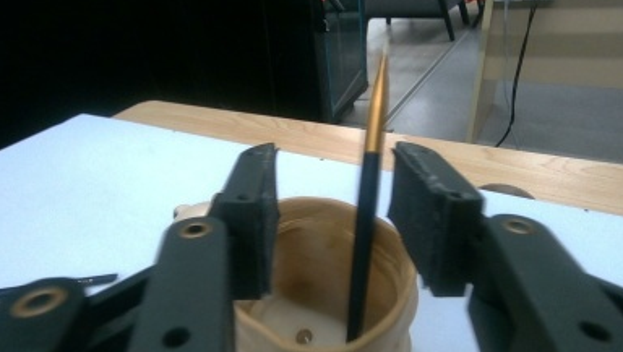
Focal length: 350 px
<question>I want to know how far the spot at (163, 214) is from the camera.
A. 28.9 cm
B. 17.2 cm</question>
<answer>A.</answer>
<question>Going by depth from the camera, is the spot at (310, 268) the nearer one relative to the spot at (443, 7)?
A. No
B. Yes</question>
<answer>B.</answer>
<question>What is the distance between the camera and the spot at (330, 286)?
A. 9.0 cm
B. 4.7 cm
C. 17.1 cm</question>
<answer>C.</answer>
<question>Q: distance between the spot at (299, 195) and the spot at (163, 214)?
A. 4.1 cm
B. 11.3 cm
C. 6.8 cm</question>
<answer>B.</answer>
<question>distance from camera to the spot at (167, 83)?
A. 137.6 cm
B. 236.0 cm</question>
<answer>A.</answer>
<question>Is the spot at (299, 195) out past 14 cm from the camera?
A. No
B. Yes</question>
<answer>B.</answer>
